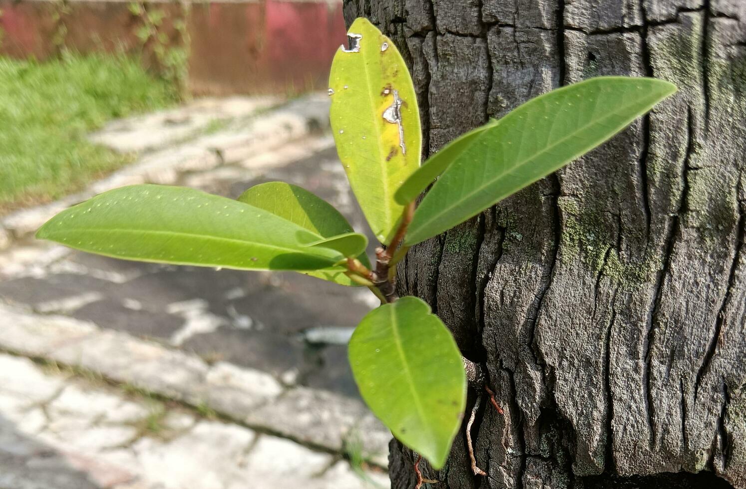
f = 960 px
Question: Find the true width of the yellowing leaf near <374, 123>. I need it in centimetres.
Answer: approx. 3.0 centimetres

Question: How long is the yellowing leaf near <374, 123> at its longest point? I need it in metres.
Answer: approx. 0.079 metres

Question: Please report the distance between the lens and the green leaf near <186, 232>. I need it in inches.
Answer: approx. 12.2 inches

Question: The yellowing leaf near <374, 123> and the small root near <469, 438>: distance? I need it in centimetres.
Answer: approx. 13.5 centimetres

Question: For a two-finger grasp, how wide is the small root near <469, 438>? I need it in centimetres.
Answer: approx. 0.2 centimetres

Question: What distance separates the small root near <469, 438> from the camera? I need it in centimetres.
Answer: approx. 38.7 centimetres

